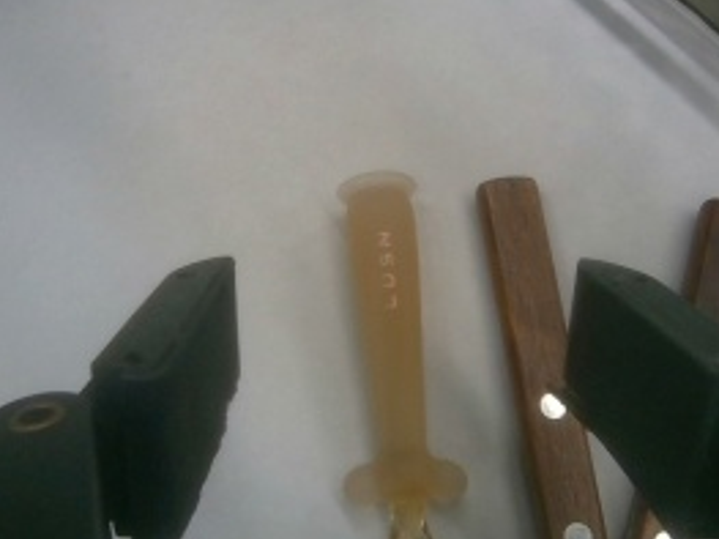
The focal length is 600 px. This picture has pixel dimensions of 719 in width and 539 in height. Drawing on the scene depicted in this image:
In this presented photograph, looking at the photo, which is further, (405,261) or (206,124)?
(206,124)

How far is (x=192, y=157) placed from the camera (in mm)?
178

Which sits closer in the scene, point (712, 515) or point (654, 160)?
point (712, 515)

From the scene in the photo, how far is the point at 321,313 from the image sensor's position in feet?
0.520

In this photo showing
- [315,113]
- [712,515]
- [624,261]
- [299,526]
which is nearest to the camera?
[712,515]

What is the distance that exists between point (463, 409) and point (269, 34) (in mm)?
133

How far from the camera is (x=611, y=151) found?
6.79 inches

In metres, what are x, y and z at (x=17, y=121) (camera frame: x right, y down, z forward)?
(-0.109, -0.047, 0.186)

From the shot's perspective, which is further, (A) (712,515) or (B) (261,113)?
(B) (261,113)

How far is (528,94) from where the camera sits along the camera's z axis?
18.1 centimetres

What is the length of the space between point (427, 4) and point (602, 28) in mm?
57

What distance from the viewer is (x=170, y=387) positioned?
0.068 meters

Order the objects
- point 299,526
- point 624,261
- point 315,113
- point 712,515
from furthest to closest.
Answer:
point 315,113 > point 624,261 > point 299,526 > point 712,515

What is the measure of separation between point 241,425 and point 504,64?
0.435ft

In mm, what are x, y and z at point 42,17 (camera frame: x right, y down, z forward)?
(-110, -87, 201)

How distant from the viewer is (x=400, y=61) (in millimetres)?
187

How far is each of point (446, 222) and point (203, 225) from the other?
69 mm

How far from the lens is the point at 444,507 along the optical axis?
0.460 ft

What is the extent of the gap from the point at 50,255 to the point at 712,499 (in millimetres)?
165

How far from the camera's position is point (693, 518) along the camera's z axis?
0.234ft

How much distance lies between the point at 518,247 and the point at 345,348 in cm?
5.1

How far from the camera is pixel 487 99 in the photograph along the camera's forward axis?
0.594 feet

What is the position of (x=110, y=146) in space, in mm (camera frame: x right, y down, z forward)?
(-77, -38, 181)
